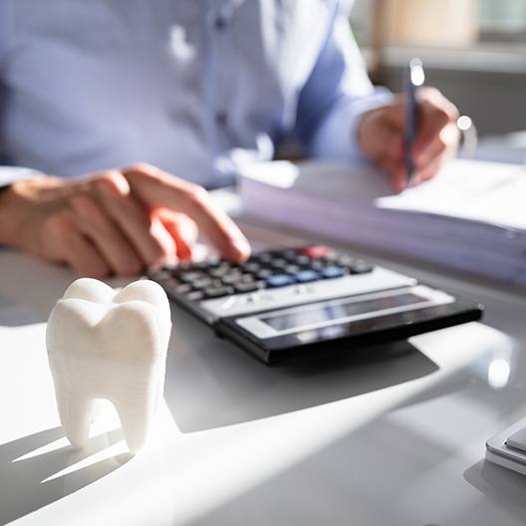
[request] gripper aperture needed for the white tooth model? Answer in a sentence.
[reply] It's about 0.050 metres across.
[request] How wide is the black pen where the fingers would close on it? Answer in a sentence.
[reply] I'd put it at 0.010 metres.
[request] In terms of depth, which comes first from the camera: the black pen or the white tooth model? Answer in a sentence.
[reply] That would be the white tooth model.
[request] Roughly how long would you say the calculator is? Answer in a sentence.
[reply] It's about 0.189 metres long.
